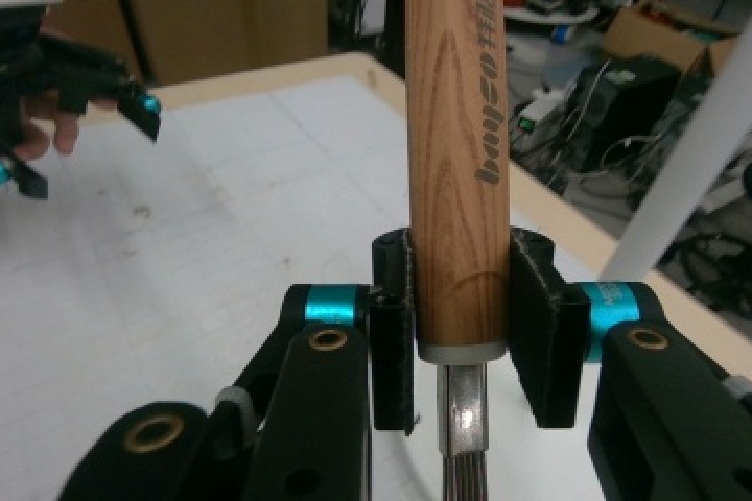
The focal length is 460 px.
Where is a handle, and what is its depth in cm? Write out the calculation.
Location: (456, 63)
Opposite edges: (409, 183), (506, 181)
Span in pixels = sqrt((506 - 409)^2 + (183 - 181)^2) = 97 px
Actual span: about 2.0 cm
Depth = focal length * actual span / span in pixels = 460 * 2.0 / 97 = 9.5 cm
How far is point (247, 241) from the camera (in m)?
0.428
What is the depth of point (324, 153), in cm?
54.0
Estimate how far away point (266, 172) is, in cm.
50.2
